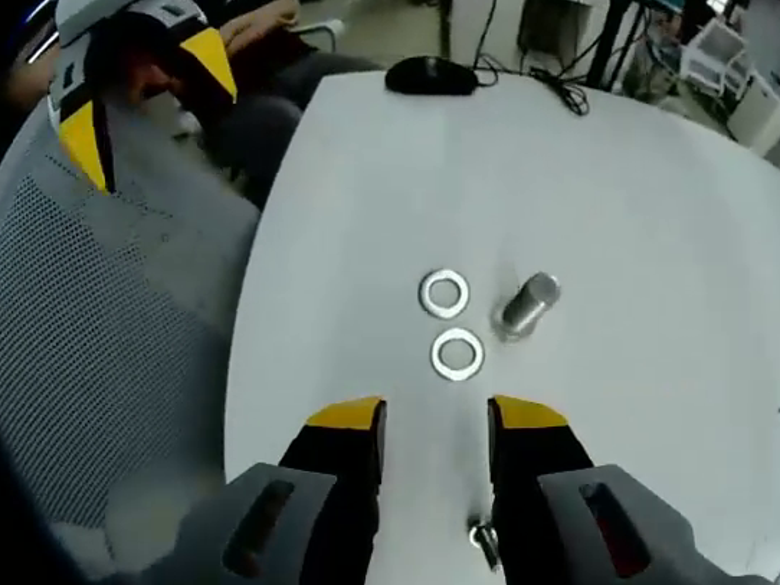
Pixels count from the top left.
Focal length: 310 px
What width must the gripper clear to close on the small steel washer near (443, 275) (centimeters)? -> 3.5 cm
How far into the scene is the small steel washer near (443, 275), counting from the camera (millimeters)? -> 222 mm
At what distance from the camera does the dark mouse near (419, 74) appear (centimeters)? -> 31.3 cm
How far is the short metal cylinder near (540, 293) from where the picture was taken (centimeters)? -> 14.6 cm
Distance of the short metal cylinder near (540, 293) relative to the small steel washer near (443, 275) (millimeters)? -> 89 mm
